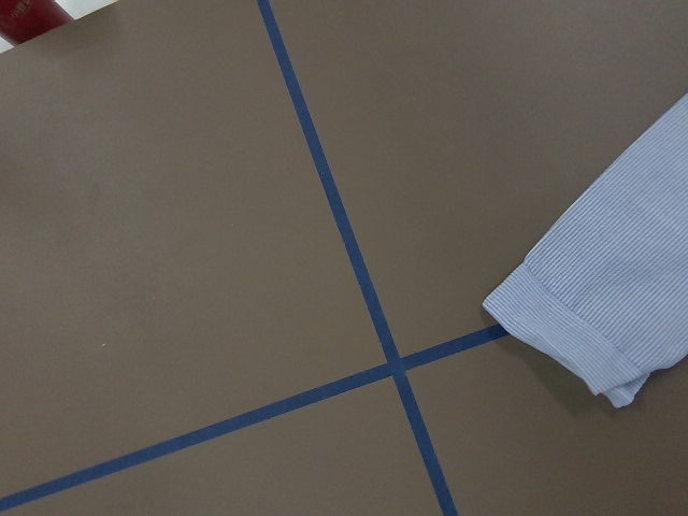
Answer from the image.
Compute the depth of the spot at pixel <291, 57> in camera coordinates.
Roughly 395 mm.

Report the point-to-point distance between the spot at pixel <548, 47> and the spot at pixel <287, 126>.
Roughly 201 mm.

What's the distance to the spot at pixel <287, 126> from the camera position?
Roughly 388 mm.

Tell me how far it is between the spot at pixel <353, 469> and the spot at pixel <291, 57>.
Roughly 313 mm.

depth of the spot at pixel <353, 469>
Roughly 348 mm.

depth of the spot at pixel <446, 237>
Roughly 358 mm.

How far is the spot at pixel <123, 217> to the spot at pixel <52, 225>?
Roughly 63 mm.

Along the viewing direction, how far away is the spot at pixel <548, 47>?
Roughly 364 mm.

